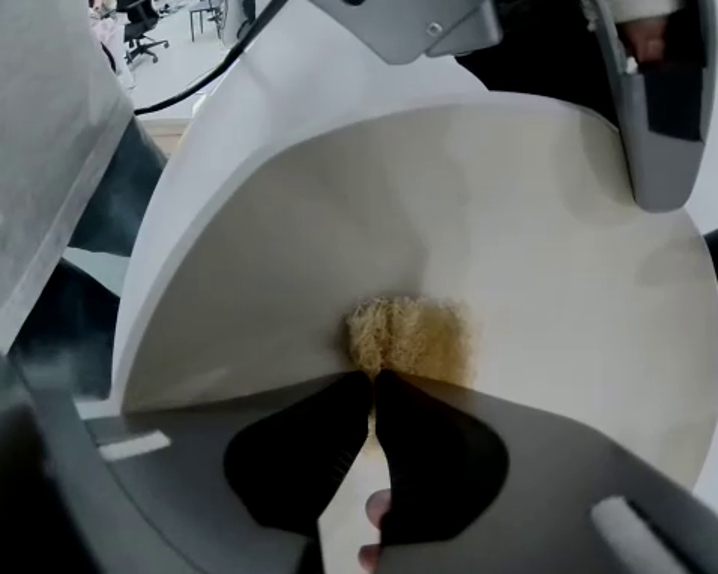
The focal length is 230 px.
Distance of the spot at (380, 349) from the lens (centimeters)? 11.9 cm
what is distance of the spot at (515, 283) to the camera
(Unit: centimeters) 10.1 cm
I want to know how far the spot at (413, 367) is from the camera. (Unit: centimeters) 12.1 cm
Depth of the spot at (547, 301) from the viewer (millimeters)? 98 mm
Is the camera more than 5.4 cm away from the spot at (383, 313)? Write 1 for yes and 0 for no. 1
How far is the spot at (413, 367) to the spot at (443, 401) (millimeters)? 47 mm
